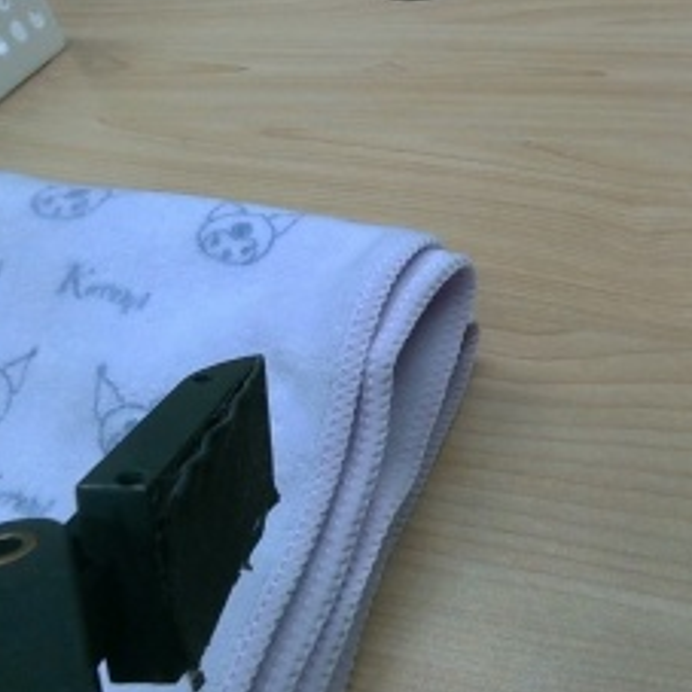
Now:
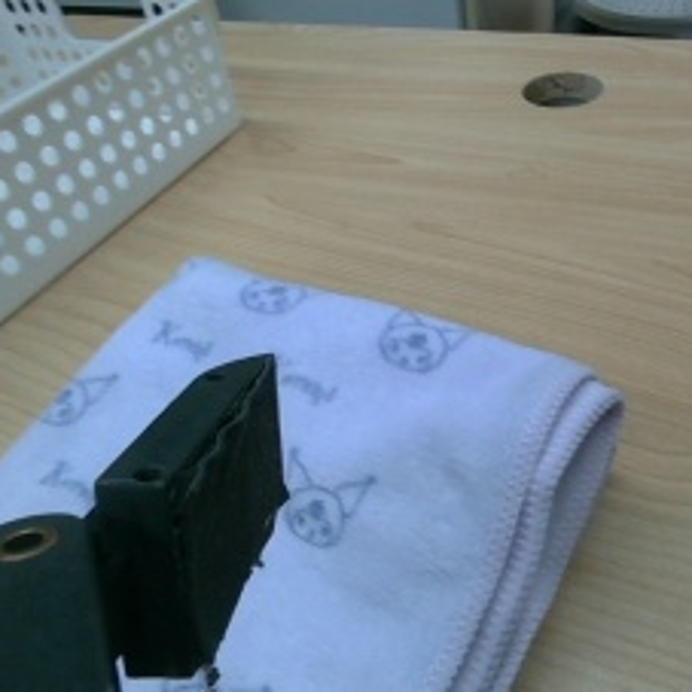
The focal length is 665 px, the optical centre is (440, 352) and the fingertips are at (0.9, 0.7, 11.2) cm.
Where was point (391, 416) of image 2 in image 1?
[210, 314]
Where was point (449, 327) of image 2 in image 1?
[278, 213]
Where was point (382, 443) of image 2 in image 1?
[199, 344]
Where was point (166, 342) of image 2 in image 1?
out of view
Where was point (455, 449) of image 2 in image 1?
[281, 339]
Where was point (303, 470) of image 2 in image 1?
[113, 389]
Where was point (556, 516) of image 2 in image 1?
[402, 401]
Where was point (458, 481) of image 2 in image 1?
[287, 374]
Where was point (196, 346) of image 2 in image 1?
out of view
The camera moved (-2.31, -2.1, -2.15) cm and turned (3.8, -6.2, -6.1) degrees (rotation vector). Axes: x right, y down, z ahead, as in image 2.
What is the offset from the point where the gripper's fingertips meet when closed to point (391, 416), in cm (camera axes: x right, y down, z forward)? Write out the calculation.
Match in image 1: (210, 314)
Lens distortion: small
Corrected for the turn = (210, 314) rotated by (-3.8, 6.2, 6.1) degrees = (291, 339)
Disparity in x = 291 - 391 = -100 px
Pixels from centre = 291 - 440 = -149 px
Depth = (focal length · move right - pixels from centre · move ahead) / disparity = (665 · (-2.31) - (-149) · (-2.15)) / (-100) = (-1536.15 - 320.35) / (-100) = -1856.5 / (-100) = 18.6 cm
Right of the camera = (x - centre x) · depth / focal length = (391 - 440) · 18.6 / 665 = -1.4 cm
Down from the camera = (y - centre y) · depth / focal length = (416 - 352) · 18.6 / 665 = 1.8 cm
Offset = (right, down, depth) - fingertips = (-1.4, 1.8, 18.6) - (0.9, 0.7, 11.2) = (-2.3, 1.1, 7.4) cm
Would the fingertips close on that exact spot? no
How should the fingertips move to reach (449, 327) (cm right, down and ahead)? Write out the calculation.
Match in image 1: (278, 213)
Lens distortion: small
Corrected for the turn = (278, 213) rotated by (-3.8, 6.2, 6.1) degrees = (367, 249)
Disparity in x = 367 - 449 = -82 px
Pixels from centre = 367 - 440 = -73 px
Depth = (focal length · move right - pixels from centre · move ahead) / disparity = (665 · (-2.31) - (-73) · (-2.15)) / (-82) = (-1536.15 - 156.95) / (-82) = -1693.1 / (-82) = 20.6 cm
Right of the camera = (x - centre x) · depth / focal length = (449 - 440) · 20.6 / 665 = 0.3 cm
Down from the camera = (y - centre y) · depth / focal length = (327 - 352) · 20.6 / 665 = -0.8 cm
Offset = (right, down, depth) - fingertips = (0.3, -0.8, 20.6) - (0.9, 0.7, 11.2) = (-0.6, -1.5, 9.4) cm
Would the fingertips close on that exact spot? no
